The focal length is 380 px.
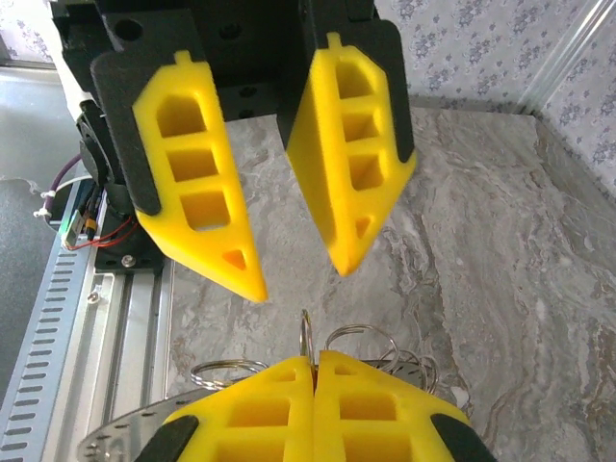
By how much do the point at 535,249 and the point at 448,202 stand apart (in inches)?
5.51

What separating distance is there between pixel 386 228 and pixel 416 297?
4.22 inches

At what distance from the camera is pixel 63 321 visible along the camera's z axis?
36.6 cm

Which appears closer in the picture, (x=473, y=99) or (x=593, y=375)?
(x=593, y=375)

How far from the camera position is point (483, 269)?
50.1cm

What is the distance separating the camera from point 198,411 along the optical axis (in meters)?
0.066

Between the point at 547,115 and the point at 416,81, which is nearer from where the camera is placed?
the point at 416,81

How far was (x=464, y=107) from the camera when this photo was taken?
2.677 ft

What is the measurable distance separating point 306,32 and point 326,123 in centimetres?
2.6

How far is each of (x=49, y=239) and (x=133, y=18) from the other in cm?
41.8

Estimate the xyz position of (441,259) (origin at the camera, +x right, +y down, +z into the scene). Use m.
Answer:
(0.175, 0.037, 0.498)

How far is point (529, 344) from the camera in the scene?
0.440 m

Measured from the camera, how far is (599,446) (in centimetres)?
38.0

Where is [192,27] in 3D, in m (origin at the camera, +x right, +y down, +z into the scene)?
(-0.029, -0.051, 0.094)

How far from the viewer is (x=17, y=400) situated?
0.319 metres

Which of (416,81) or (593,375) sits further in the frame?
(416,81)

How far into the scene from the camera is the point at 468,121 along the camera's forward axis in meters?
0.729
